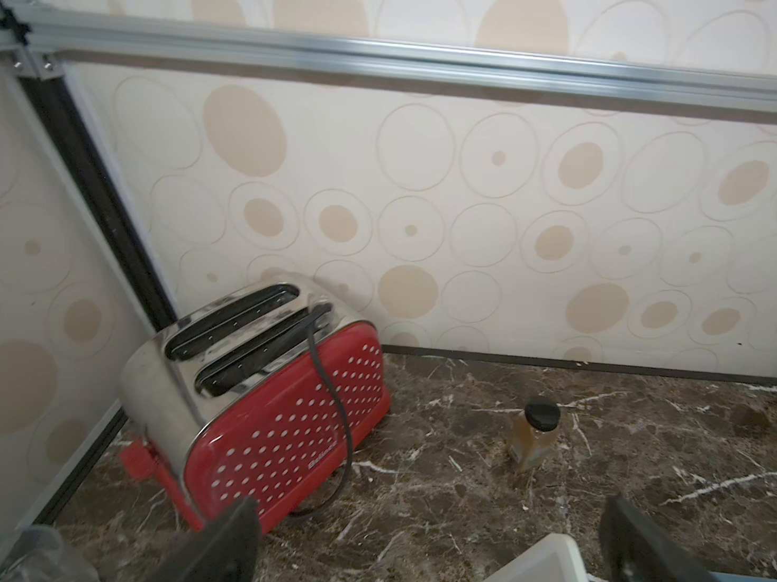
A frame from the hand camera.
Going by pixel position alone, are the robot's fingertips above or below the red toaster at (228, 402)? below
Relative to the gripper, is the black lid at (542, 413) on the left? no
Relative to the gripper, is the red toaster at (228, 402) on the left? yes
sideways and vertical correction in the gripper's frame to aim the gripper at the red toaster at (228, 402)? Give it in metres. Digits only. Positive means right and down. -0.179, 0.122
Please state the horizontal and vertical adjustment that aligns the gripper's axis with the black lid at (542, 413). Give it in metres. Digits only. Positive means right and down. 0.145, 0.215
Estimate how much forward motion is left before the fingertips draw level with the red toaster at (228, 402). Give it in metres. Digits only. 0.192
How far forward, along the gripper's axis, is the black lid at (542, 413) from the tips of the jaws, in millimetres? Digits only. 284
